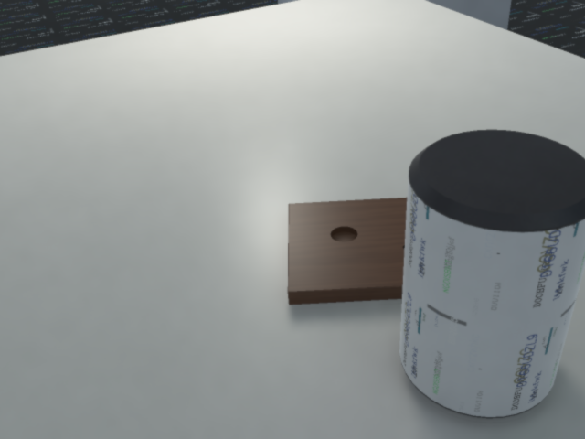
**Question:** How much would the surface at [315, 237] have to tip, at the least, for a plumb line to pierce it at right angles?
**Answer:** 0 degrees

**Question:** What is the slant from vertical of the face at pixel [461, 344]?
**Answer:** 0 degrees

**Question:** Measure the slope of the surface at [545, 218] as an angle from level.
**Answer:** 45 degrees

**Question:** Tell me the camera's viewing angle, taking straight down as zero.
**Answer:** 56 degrees

